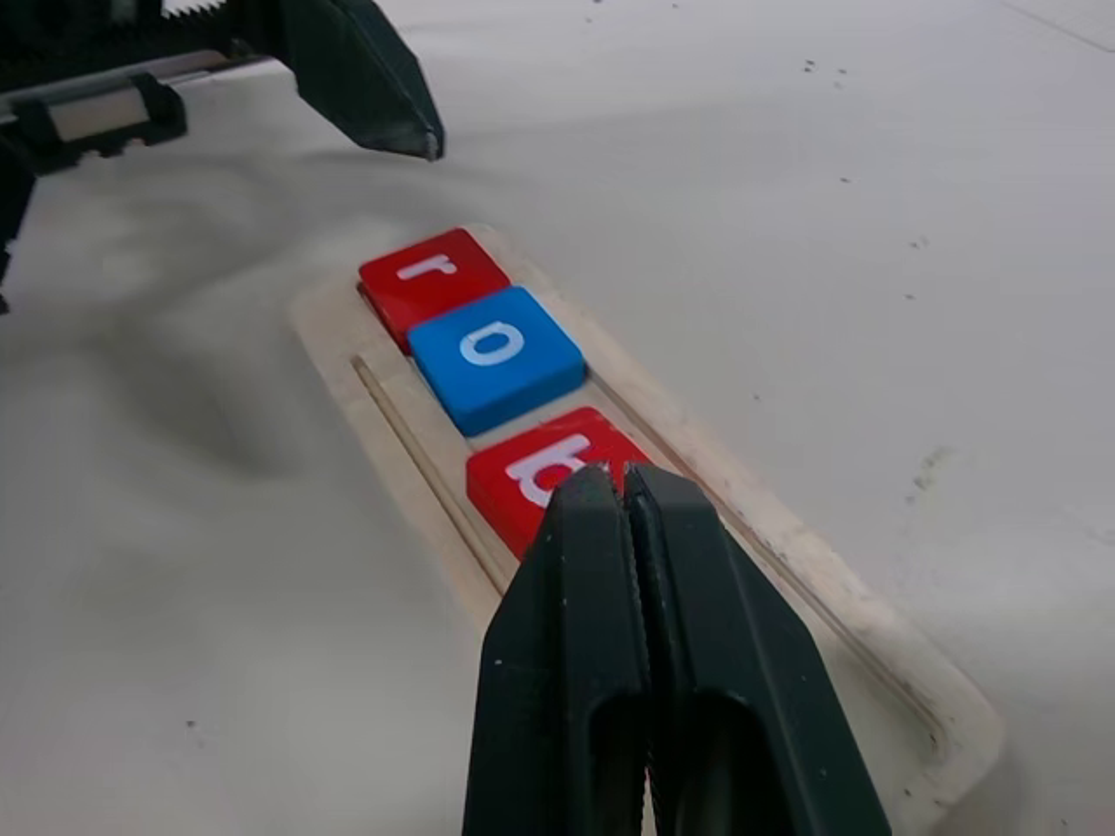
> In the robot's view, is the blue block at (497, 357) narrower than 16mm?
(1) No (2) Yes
1
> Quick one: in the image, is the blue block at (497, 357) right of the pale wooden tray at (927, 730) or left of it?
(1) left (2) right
1
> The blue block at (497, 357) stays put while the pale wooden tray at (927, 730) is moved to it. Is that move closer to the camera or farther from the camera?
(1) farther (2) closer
1
